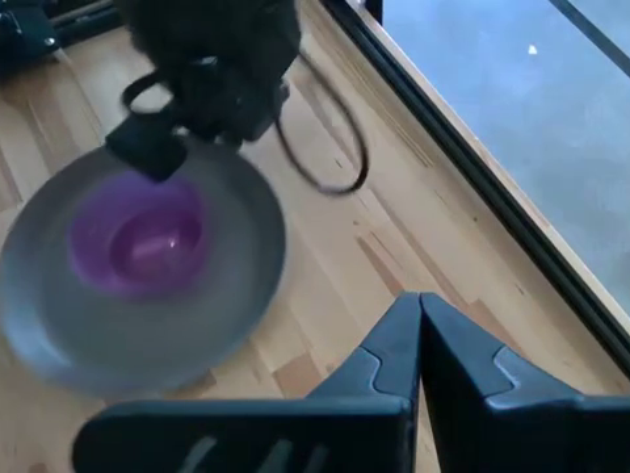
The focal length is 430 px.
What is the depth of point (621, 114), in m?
1.577
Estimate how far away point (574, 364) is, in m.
0.409
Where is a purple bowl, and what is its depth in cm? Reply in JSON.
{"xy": [135, 235], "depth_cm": 41.9}
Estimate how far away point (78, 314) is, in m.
0.391
